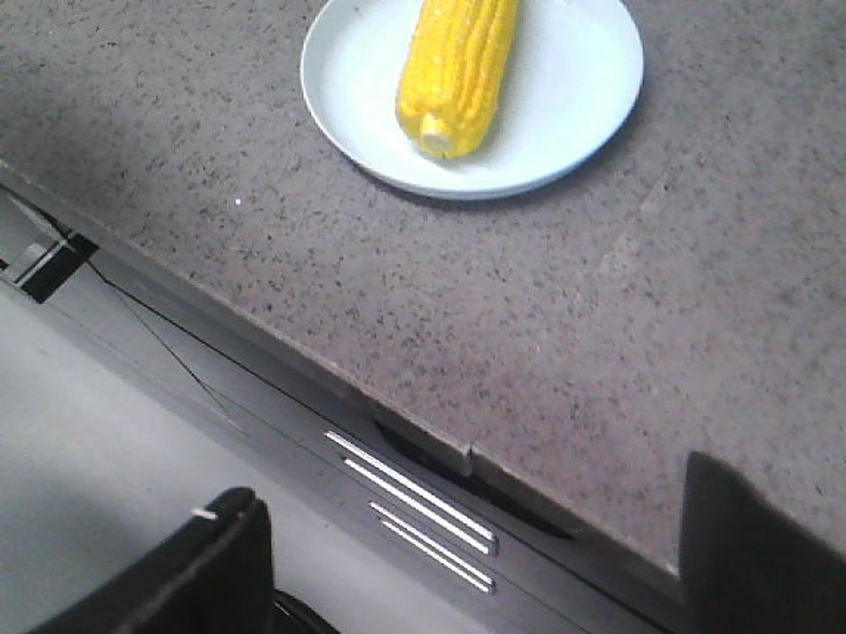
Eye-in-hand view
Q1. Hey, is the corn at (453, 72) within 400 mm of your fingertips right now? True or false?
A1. True

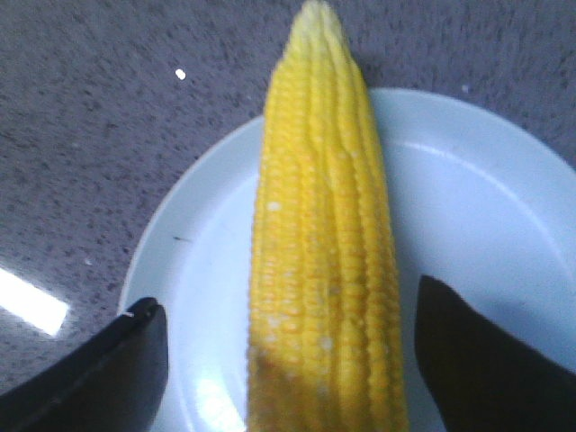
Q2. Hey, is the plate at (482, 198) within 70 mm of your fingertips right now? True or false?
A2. False

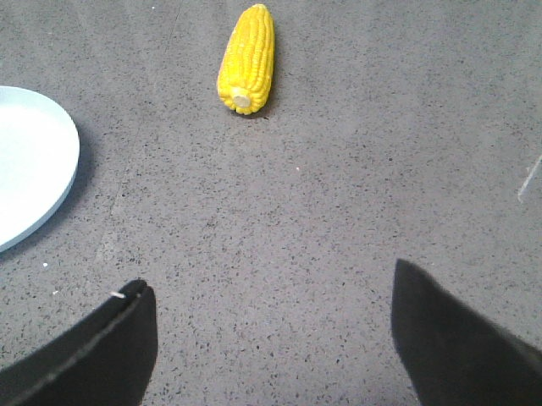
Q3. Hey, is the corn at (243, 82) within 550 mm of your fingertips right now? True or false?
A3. True

